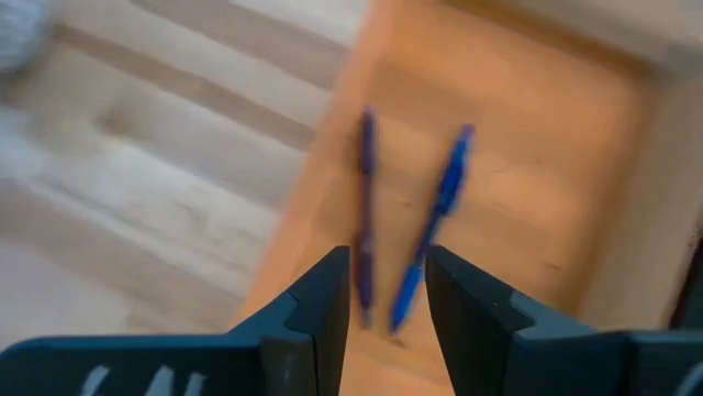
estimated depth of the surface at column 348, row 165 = 23.7cm
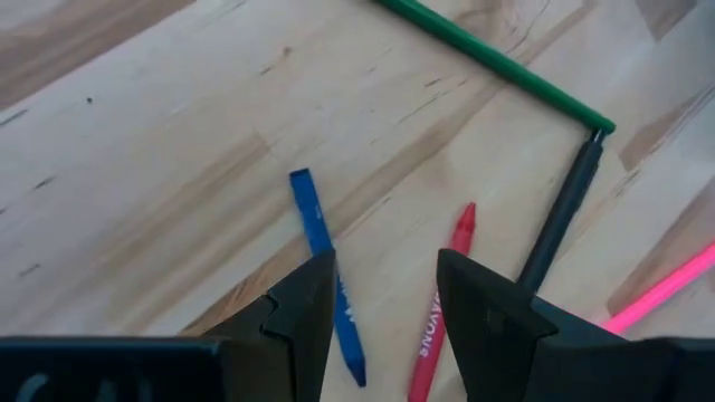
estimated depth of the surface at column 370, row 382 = 14.9cm
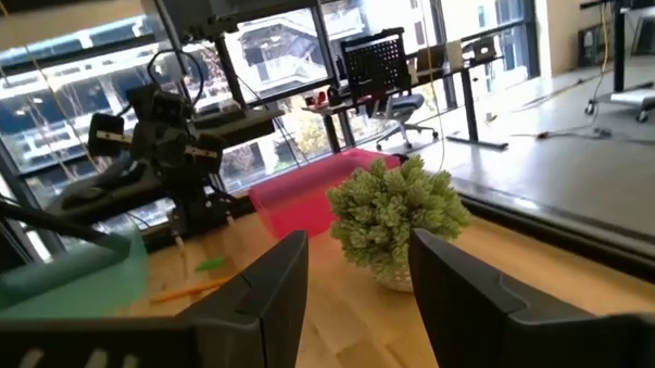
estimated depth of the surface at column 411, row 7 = 404.7cm
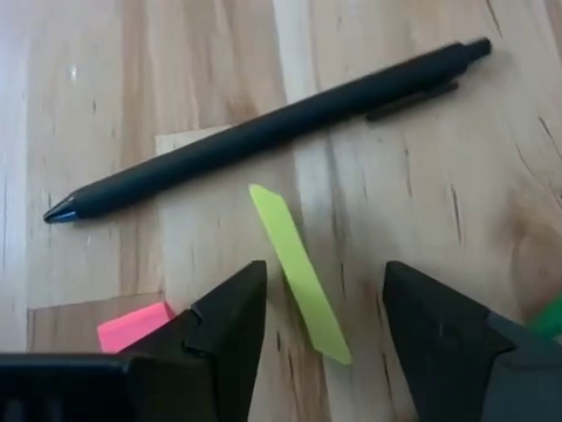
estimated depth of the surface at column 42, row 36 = 13.7cm
